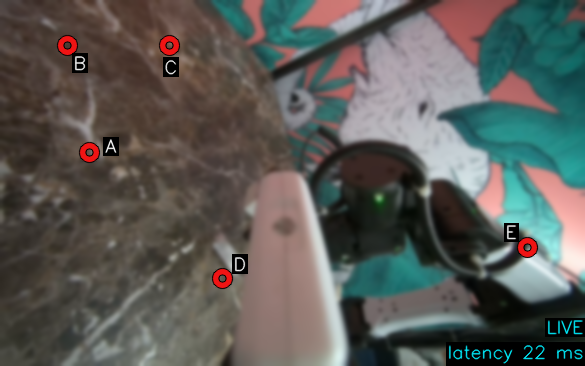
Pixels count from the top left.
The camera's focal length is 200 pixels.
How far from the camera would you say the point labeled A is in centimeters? 17.2 cm
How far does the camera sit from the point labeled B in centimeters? 17.6 cm
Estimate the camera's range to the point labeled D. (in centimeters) 27.7 cm
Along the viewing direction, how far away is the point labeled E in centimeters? 22.6 cm
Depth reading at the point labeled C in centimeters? 29.5 cm
